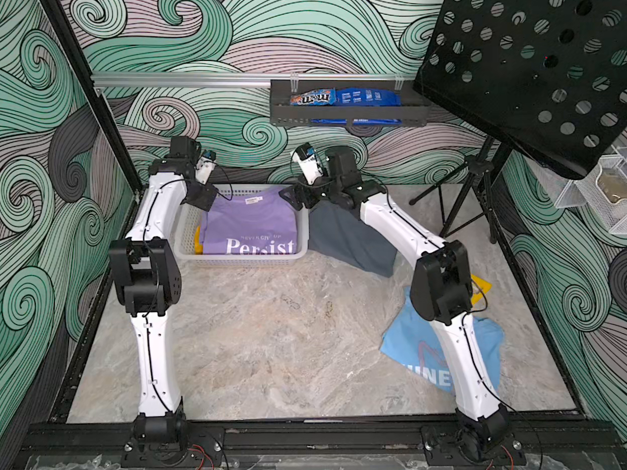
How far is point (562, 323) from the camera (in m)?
0.928
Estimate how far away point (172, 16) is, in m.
0.862
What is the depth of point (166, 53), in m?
0.945
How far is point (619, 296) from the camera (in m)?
0.768
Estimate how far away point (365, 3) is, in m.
0.846
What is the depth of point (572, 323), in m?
0.894
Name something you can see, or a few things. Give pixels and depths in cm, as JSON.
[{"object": "blue candy packet", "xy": [359, 96], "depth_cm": 93.7}, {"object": "black perforated music stand", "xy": [531, 58], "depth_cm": 66.0}, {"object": "black base rail", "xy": [196, 444], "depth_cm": 74.0}]
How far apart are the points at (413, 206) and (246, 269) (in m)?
0.572
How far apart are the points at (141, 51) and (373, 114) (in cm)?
61.5
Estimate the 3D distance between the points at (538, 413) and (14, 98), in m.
1.297
